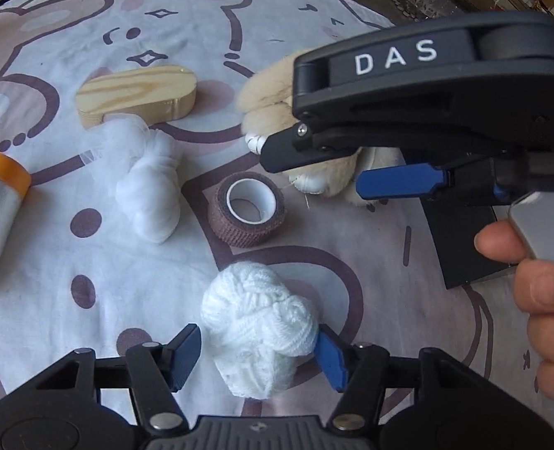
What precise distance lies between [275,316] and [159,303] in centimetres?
7.8

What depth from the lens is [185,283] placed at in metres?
0.175

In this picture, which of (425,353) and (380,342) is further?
(380,342)

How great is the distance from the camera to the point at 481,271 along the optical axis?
0.683 feet

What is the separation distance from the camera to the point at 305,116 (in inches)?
3.37

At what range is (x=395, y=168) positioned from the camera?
0.174m

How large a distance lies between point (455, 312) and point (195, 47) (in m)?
0.349

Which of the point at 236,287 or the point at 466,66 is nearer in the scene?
the point at 466,66

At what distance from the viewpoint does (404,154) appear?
0.287m

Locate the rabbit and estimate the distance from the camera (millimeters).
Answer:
(271, 97), 203 millimeters

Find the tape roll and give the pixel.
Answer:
(246,209)

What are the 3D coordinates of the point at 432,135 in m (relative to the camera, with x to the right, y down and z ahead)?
(0.046, -0.027, 0.081)

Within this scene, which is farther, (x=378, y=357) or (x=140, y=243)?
(x=140, y=243)

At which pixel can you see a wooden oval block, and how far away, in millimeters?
(138, 95), 195 millimeters

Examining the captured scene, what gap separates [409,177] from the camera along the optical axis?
0.166m

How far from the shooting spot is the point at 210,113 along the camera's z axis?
0.234 m

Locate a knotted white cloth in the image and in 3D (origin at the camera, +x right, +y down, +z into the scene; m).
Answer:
(150, 180), at (-0.066, -0.025, 0.155)

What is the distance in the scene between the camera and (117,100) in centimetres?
18.9

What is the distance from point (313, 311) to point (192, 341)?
0.056 meters

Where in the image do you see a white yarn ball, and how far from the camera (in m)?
(261,326), 0.127 m

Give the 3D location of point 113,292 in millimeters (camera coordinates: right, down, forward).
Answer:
(-95, 38, 159)

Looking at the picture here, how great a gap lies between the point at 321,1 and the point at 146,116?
39.0 centimetres
